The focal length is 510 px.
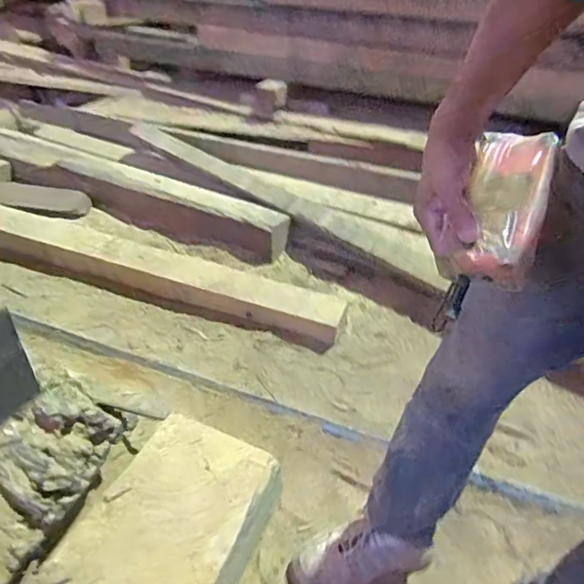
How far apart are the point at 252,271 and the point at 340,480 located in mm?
740

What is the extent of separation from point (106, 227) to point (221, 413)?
0.929 meters

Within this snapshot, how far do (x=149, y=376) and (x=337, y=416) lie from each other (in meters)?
0.463

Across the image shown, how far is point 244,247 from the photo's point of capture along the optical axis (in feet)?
5.409

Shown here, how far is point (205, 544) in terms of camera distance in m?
0.778

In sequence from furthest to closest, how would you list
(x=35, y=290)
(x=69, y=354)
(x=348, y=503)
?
(x=35, y=290) > (x=69, y=354) > (x=348, y=503)

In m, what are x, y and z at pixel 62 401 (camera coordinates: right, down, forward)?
(-0.381, 0.181, 0.843)

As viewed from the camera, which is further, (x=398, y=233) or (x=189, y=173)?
(x=189, y=173)

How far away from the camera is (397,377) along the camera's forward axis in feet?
4.242

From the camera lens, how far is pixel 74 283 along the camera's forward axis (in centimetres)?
157.1

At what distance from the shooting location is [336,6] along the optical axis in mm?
1990

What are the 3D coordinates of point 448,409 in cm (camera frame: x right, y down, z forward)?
(22.0, 16.5, 71.5)

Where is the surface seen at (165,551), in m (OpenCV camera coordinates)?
(-0.190, 0.389, 0.764)

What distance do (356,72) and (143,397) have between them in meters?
1.607

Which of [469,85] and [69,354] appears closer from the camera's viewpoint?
[469,85]

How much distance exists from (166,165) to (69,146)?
44.8 cm

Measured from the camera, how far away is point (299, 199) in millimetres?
1721

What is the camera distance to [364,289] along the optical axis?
1.561 metres

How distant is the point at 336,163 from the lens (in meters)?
1.900

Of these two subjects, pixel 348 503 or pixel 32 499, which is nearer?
pixel 32 499

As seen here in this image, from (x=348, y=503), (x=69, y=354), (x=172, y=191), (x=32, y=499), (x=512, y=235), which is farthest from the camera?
(x=172, y=191)

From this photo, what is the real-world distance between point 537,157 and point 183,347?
1.033 metres

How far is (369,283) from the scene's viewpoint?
1561 millimetres
